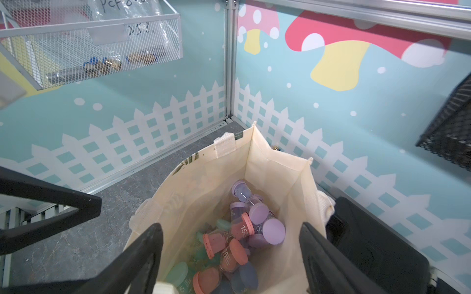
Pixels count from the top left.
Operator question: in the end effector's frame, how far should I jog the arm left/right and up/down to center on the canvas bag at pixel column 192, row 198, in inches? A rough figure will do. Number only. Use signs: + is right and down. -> -3, 5
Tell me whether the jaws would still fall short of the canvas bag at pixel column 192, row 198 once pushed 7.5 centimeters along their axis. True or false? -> true
